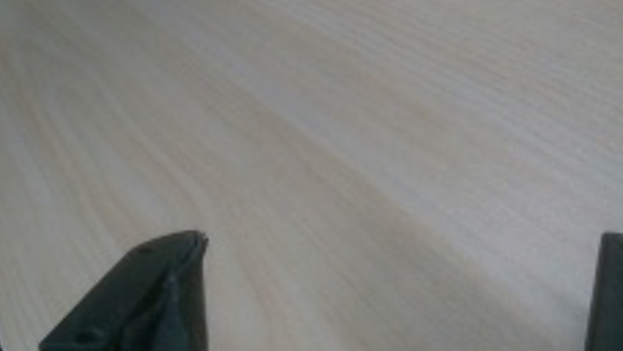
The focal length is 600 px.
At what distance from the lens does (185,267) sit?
0.287ft

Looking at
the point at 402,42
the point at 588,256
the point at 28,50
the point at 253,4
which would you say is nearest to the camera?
the point at 588,256

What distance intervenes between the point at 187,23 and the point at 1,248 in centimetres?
10.6

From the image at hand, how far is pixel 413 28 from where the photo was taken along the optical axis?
17.5cm

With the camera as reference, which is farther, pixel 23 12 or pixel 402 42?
pixel 23 12

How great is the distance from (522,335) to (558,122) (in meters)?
0.052

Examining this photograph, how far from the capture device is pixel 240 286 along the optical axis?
16.1 centimetres

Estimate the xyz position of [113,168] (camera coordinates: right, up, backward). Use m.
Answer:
(-0.067, 0.002, -0.209)

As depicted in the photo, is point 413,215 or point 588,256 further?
point 413,215

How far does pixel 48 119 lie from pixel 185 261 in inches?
7.05

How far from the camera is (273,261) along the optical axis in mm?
160

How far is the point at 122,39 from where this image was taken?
9.59 inches

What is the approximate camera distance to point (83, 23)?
0.263 metres

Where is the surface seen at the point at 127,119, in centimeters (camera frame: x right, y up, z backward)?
(-6.5, 2.0, -21.8)

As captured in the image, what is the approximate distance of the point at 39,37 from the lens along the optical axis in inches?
10.84

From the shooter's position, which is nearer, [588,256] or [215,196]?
[588,256]

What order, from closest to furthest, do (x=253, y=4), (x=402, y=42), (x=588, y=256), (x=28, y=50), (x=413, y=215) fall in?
1. (x=588, y=256)
2. (x=413, y=215)
3. (x=402, y=42)
4. (x=253, y=4)
5. (x=28, y=50)

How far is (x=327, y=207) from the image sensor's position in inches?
6.29

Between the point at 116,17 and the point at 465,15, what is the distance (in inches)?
5.88

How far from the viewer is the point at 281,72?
192 millimetres

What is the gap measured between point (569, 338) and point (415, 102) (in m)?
0.074

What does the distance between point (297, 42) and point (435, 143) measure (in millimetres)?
65

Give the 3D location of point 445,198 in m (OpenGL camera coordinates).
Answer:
(0.033, -0.006, -0.145)
